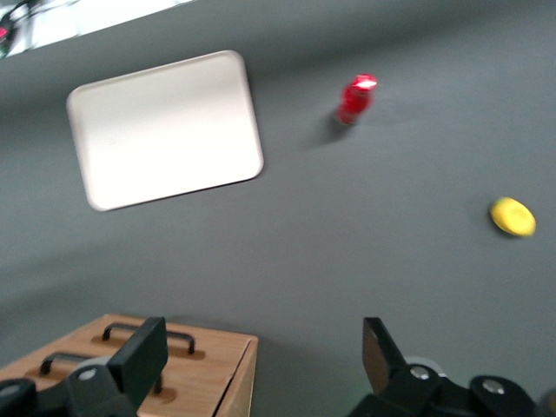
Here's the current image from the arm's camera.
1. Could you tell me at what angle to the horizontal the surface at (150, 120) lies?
0 degrees
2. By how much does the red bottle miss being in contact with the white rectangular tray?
6.4 inches
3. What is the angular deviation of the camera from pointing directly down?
4 degrees
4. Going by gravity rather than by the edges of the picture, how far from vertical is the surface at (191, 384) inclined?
2 degrees
